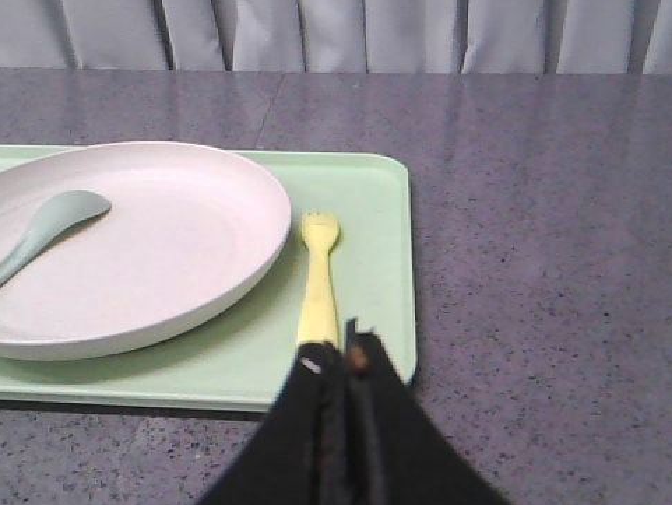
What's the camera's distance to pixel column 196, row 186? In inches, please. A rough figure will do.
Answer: 20 in.
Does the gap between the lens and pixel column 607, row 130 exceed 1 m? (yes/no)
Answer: No.
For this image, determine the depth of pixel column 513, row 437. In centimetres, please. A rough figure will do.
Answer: 32 cm.
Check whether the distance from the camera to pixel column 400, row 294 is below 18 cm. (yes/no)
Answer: No.
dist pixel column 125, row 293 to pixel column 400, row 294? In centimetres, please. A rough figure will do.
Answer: 16 cm.
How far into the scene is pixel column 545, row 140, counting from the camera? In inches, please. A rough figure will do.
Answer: 23 in.
